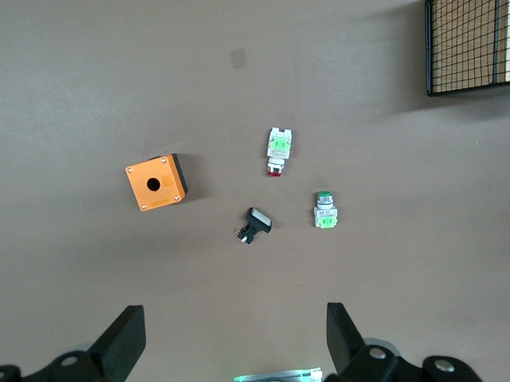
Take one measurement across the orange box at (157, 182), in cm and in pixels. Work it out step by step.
Physical size: about 7.7 cm
Endpoints: (150, 159), (164, 204)
Apparent size = sqrt((164 - 150)^2 + (204 - 159)^2) = 47 px
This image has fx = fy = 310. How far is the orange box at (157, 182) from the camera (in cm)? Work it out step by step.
Depth = focal length * physical size / apparent size = 310 * 7.7 / 47 = 50.8 cm
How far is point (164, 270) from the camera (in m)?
0.603
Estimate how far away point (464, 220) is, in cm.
59.5
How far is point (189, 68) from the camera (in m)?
0.519
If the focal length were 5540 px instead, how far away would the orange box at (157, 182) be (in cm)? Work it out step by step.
Depth = focal length * physical size / apparent size = 5540 * 7.7 / 47 = 907.6 cm
